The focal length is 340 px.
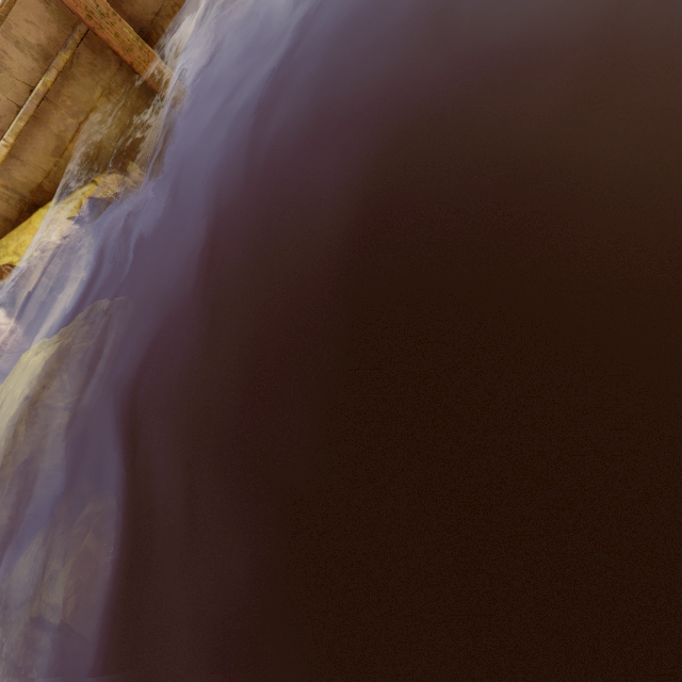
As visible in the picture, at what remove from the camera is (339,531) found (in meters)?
2.02

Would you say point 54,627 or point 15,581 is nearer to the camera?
point 54,627

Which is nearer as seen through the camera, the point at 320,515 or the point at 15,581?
the point at 320,515

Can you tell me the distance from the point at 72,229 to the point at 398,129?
563cm

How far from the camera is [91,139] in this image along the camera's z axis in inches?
224

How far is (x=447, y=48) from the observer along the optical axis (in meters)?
3.04

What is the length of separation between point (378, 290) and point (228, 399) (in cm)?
161

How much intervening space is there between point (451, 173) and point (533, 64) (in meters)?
0.95

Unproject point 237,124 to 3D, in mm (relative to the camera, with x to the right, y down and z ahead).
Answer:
(-1539, -3212, 5051)

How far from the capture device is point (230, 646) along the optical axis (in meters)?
2.13

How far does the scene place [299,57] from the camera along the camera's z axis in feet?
15.4

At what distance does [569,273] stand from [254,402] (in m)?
2.33

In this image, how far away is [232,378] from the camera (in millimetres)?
3039

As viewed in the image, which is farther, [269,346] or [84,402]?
[84,402]

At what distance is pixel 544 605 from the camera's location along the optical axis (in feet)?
4.67

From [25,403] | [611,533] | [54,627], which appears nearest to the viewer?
[611,533]

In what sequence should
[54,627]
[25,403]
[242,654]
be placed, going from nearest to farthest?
[242,654]
[54,627]
[25,403]

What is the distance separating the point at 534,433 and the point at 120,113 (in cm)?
748

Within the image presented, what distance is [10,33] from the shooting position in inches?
183

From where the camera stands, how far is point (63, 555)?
2881 mm

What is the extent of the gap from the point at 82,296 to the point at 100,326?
2598 millimetres

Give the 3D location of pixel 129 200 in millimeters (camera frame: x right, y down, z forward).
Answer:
(-3613, -2393, 5824)

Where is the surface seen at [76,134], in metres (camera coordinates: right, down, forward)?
(-4.32, -3.36, 5.56)
